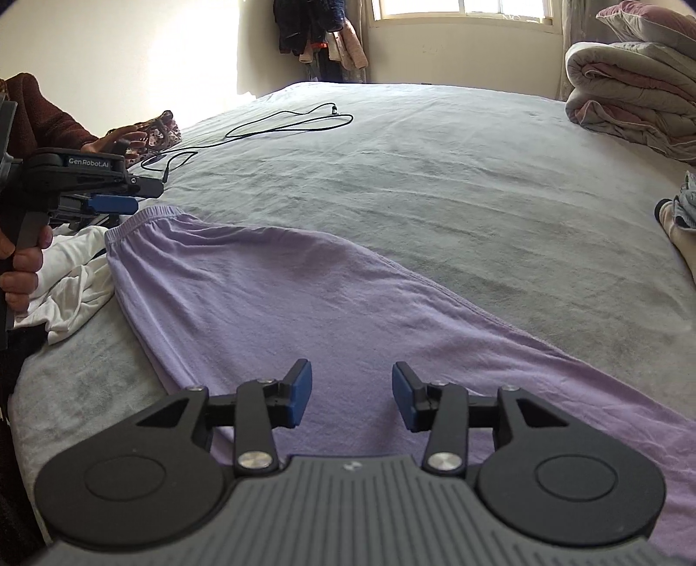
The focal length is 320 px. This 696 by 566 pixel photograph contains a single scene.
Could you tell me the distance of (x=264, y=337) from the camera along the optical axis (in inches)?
8.46

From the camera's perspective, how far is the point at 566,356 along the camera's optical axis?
0.543ft

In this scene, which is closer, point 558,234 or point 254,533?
point 254,533

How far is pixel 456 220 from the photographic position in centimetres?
31.1

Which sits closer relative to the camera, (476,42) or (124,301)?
(124,301)

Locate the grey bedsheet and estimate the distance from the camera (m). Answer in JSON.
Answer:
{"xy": [435, 174], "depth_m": 0.404}

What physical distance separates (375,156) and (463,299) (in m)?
0.344

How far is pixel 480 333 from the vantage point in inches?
7.53

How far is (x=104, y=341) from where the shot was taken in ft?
0.753

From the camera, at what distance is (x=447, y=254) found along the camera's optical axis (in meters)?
0.268

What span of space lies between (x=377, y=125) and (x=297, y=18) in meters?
2.007

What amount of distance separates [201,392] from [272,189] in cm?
38.9

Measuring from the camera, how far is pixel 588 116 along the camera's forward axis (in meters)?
0.613

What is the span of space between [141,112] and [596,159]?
6.850ft

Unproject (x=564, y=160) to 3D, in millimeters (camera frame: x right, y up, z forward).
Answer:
(364, 221, 430)

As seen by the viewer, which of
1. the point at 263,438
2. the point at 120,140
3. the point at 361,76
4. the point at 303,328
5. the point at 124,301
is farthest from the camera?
the point at 361,76

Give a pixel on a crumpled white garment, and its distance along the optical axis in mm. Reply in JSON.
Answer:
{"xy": [74, 279], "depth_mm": 274}

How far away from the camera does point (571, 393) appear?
146 millimetres

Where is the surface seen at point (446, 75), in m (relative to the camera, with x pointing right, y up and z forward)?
(0.721, 1.609, 1.965)
